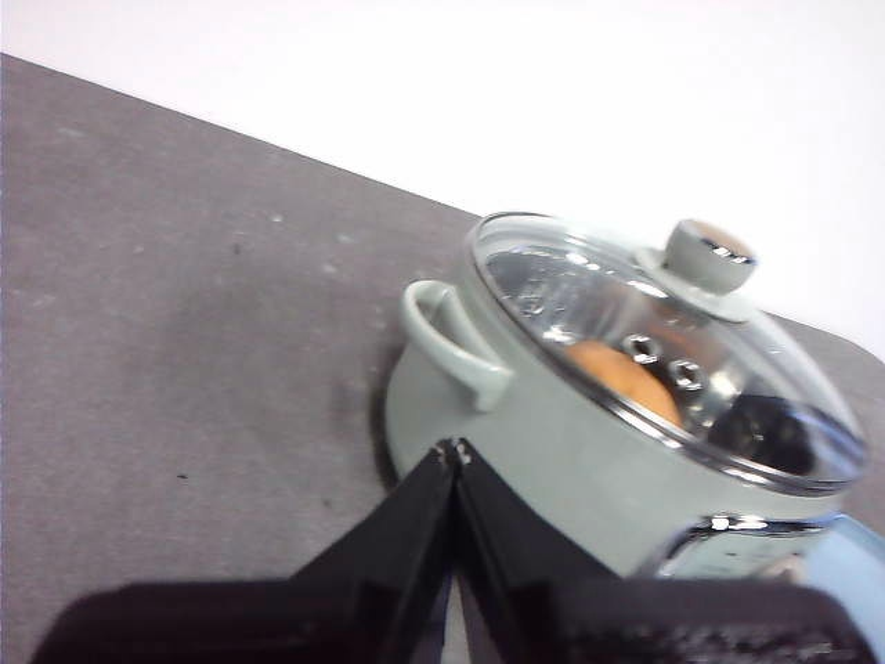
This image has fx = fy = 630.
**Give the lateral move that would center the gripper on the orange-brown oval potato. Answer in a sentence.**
Measured sideways from the fingers, the position of the orange-brown oval potato is 9.2 centimeters right.

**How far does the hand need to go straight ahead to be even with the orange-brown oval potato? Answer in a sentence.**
Looking down the gripper's axis, the fingertips are behind the orange-brown oval potato by 23.0 centimeters.

